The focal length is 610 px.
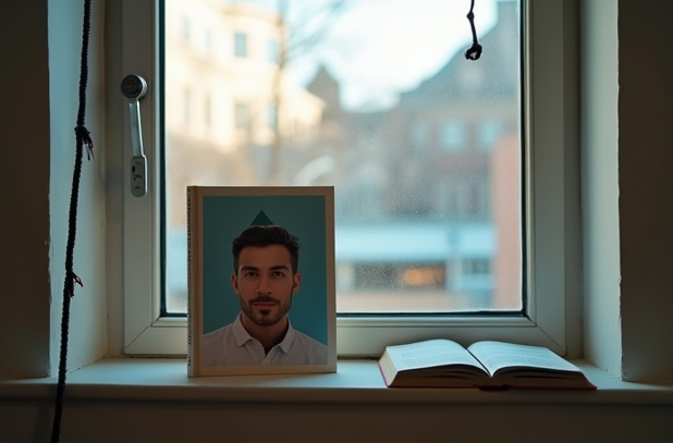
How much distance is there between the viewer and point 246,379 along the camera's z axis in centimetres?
87

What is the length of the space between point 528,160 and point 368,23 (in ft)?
1.14

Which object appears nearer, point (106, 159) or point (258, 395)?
point (258, 395)

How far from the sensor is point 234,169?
1.02 meters

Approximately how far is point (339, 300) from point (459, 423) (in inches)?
11.4

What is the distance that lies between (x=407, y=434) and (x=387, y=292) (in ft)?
0.84

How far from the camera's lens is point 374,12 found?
3.36 ft

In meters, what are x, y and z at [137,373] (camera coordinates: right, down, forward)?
(-0.29, 0.22, 0.90)

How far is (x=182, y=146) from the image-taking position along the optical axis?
1.02 m

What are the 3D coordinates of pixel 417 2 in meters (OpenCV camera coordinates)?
(0.13, -0.36, 1.02)

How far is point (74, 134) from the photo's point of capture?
92 cm

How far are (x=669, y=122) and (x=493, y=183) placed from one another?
0.27 metres

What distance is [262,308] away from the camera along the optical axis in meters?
0.91

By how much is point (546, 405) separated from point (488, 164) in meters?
0.39

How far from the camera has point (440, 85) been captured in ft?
3.35

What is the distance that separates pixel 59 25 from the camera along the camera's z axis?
0.88 meters

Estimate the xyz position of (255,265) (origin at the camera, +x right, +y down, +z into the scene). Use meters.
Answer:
(-0.12, 0.06, 0.91)

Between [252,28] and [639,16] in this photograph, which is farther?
[252,28]

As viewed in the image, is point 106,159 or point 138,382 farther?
point 106,159

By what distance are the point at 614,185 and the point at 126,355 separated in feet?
2.62

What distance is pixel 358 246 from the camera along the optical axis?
1024 mm
